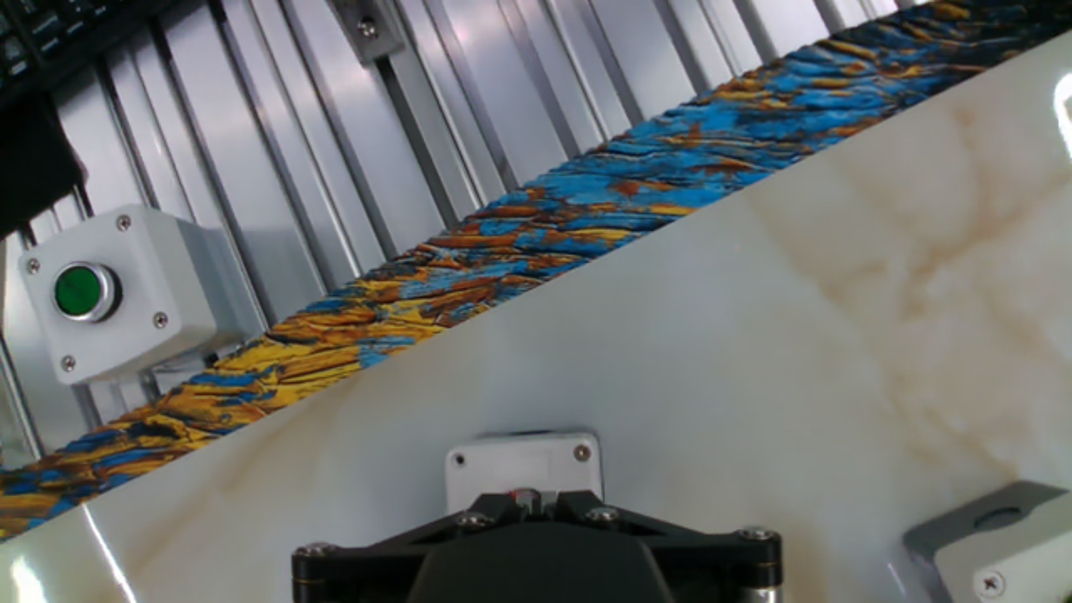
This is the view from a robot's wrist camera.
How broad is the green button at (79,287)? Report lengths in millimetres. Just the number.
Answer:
25
